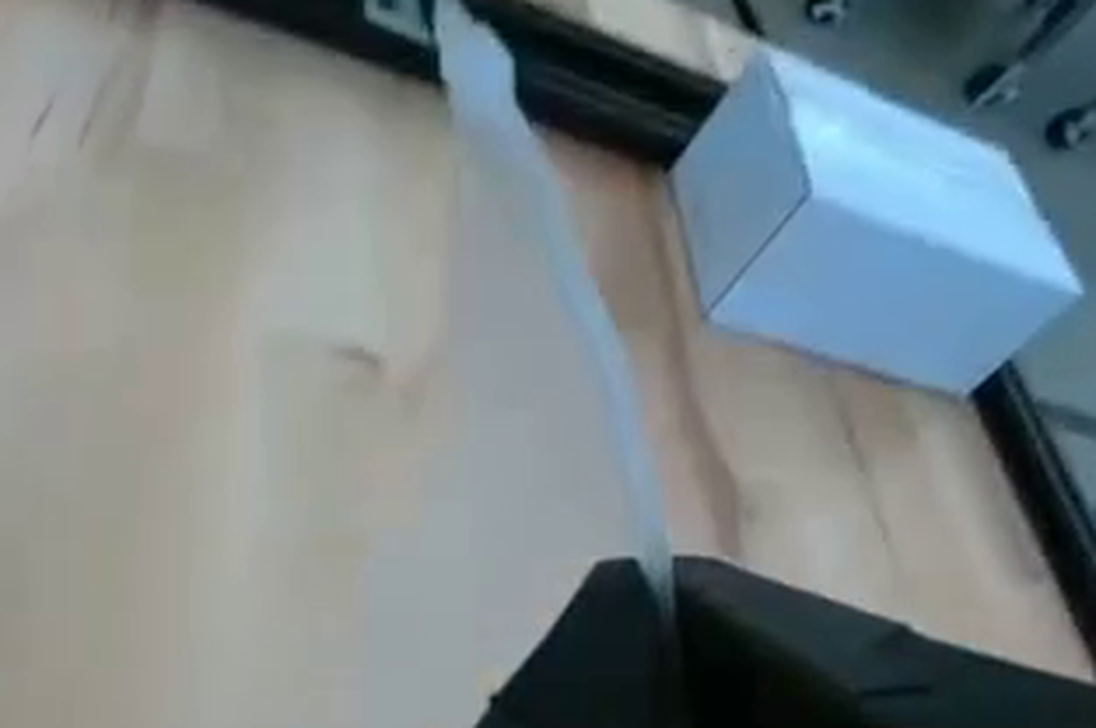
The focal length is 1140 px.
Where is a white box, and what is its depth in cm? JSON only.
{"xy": [877, 260], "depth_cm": 47.7}
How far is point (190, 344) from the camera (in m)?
0.35
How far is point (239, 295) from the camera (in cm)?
37.3
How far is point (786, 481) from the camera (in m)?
0.45
